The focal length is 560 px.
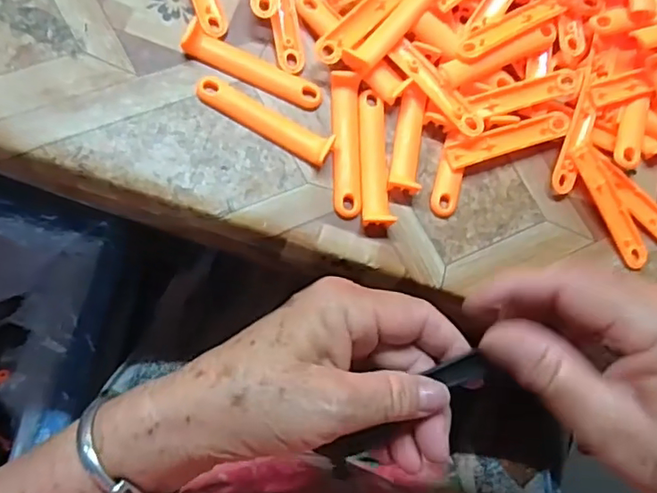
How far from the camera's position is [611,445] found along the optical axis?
213mm

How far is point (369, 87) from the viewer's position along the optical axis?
1.002ft

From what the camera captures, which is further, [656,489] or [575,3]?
[575,3]

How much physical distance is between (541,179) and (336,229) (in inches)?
4.84

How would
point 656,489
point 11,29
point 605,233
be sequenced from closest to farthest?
point 656,489
point 11,29
point 605,233

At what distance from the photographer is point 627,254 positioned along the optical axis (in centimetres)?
31.5

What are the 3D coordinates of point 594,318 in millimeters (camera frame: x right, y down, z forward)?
(105, 28, 221)

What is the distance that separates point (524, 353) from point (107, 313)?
442 mm

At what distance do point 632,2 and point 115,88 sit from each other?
0.953 ft

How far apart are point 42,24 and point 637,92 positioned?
0.328 m

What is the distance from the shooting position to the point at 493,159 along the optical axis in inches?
12.26

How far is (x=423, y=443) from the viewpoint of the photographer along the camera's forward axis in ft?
0.828

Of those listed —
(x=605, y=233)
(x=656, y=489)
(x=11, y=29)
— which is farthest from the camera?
(x=605, y=233)

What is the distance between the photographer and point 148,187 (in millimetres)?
280

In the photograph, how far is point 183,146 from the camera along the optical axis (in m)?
0.286

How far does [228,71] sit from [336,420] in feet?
0.608

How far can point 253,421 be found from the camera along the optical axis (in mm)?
217

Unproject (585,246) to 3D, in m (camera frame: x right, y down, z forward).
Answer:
(0.145, 0.000, 0.315)

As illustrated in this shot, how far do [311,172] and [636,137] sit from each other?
18.7 cm

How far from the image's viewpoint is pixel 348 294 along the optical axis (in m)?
0.244

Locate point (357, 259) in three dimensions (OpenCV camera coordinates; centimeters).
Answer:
(1.5, 0.7, 29.1)

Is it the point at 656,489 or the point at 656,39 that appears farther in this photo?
the point at 656,39

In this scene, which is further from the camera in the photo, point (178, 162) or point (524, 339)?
point (178, 162)
